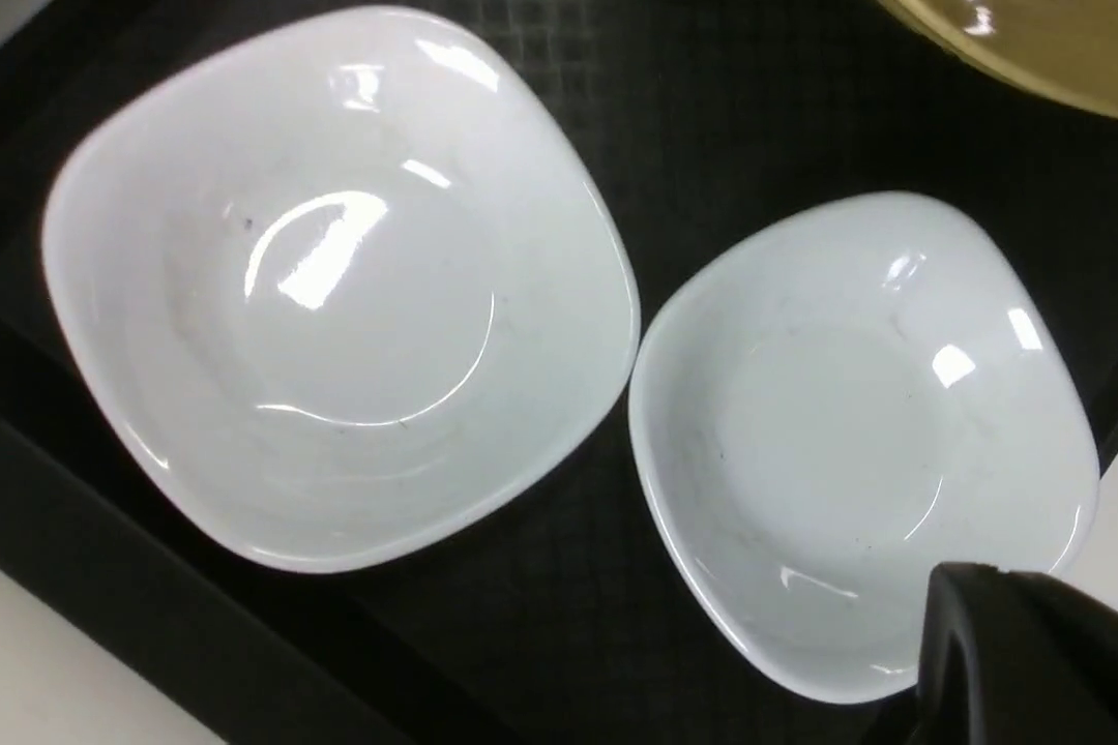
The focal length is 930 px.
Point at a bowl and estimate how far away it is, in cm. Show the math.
Position in the image: (343, 282)
Edges: (110, 421), (576, 155)
Span in pixels = sqrt((576 - 110)**2 + (421 - 155)**2) = 537 px
Real span ~ 12.8 cm
Depth = focal length * real span / span in pixels = 930 * 12.8 / 537 = 22.2 cm
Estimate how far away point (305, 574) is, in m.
0.234
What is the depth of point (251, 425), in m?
0.231
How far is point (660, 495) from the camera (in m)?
0.234
